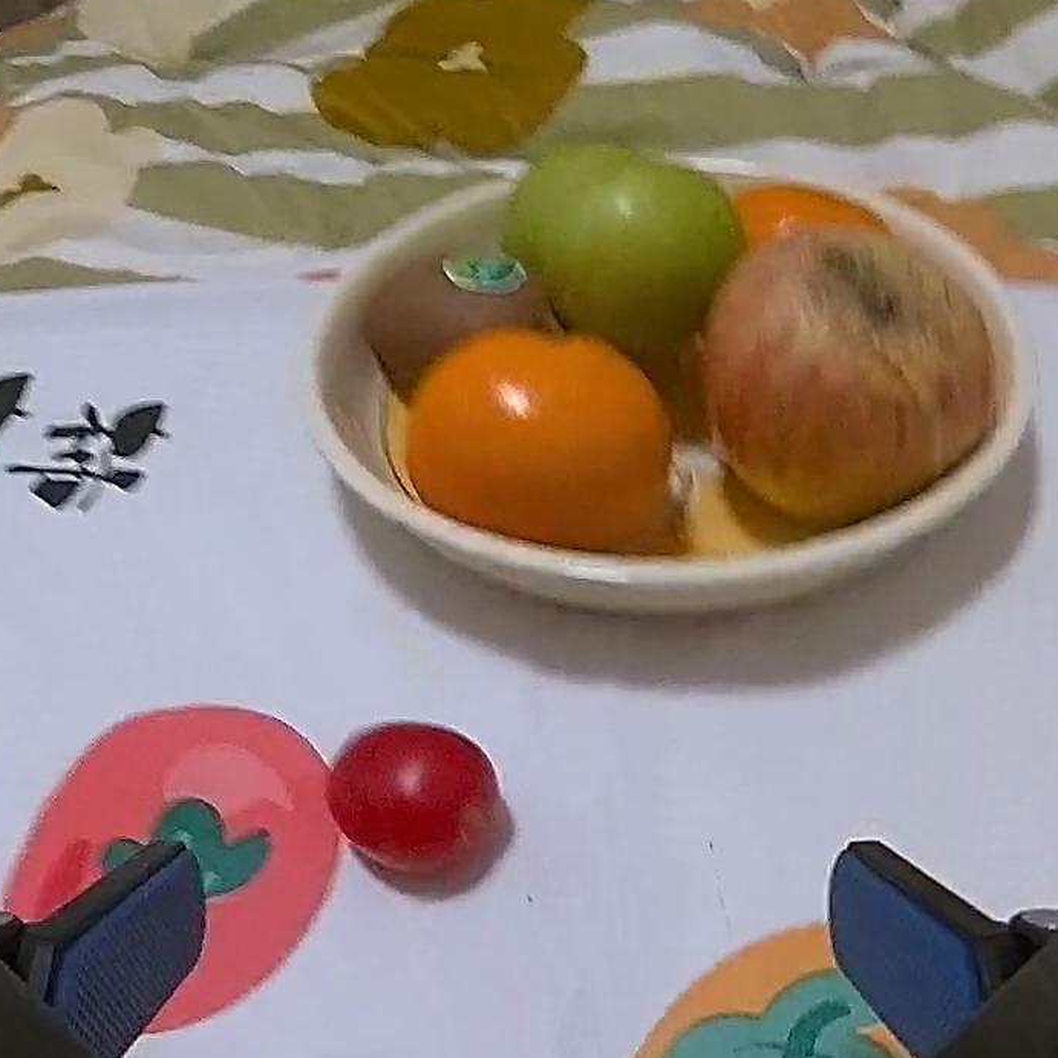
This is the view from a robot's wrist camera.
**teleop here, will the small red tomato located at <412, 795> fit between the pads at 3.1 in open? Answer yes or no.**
yes

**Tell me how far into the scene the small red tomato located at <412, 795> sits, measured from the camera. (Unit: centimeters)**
22.0 cm

